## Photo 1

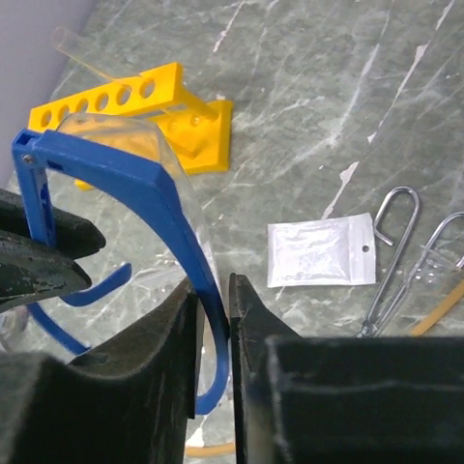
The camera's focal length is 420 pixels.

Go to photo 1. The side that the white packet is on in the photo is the right.
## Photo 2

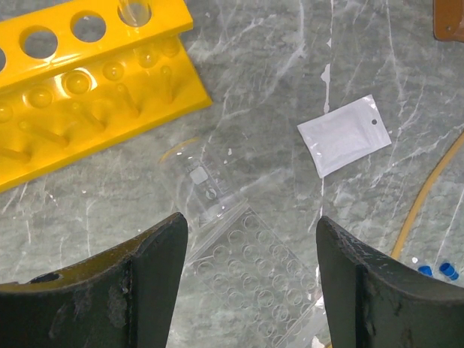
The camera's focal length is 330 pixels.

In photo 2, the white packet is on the right.
